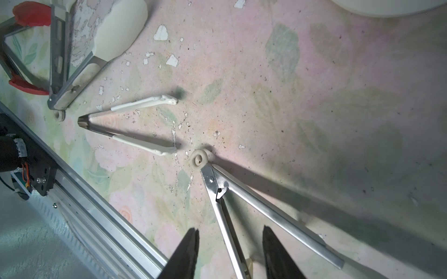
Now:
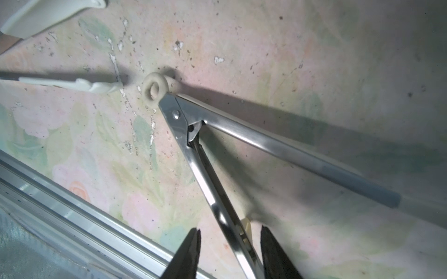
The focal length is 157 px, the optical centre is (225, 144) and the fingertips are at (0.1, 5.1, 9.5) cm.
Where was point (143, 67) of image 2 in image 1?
[192, 141]
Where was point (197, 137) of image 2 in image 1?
[222, 195]
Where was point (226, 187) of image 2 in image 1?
[237, 231]
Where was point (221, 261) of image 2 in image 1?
out of view
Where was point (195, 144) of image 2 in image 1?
[220, 199]
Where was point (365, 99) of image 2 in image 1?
[335, 188]
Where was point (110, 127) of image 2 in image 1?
[161, 173]
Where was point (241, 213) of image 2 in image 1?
[246, 254]
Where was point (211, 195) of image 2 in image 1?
[227, 237]
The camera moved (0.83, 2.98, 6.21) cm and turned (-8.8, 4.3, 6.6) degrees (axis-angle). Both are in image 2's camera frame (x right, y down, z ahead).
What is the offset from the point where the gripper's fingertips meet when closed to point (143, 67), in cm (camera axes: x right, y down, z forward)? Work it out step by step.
In image 1: (192, 141)
Lens distortion: small, but non-square pixels can throw off triangulation
Depth ~ 12.5 cm
Right of the camera ~ -6.5 cm
Down from the camera ~ -5.7 cm
From the fingertips = (right, down, depth) - fingertips = (-6.5, -5.7, 12.5) - (0.1, 5.1, 9.5) = (-6.6, -10.8, 3.0) cm
Between the fingers? no
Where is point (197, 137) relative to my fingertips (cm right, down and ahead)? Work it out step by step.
In image 1: (222, 195)
Lens distortion: small, but non-square pixels can throw off triangulation
Depth ~ 10.7 cm
Right of the camera = (x - centre x) * depth / focal length = (197 - 225) * 10.7 / 157 = -1.9 cm
Down from the camera = (y - centre y) * depth / focal length = (137 - 144) * 10.7 / 157 = -0.5 cm
From the fingertips = (right, down, depth) - fingertips = (-1.9, -0.5, 10.7) - (0.1, 5.1, 9.5) = (-2.0, -5.6, 1.2) cm
Between the fingers? no
